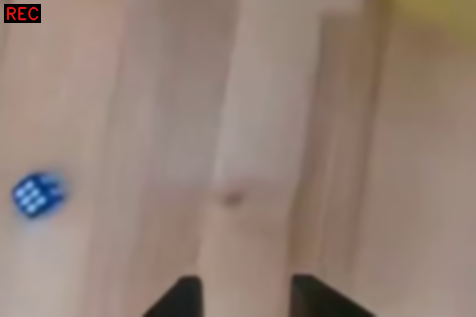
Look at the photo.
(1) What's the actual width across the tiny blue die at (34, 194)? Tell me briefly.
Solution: 2.0cm or so.
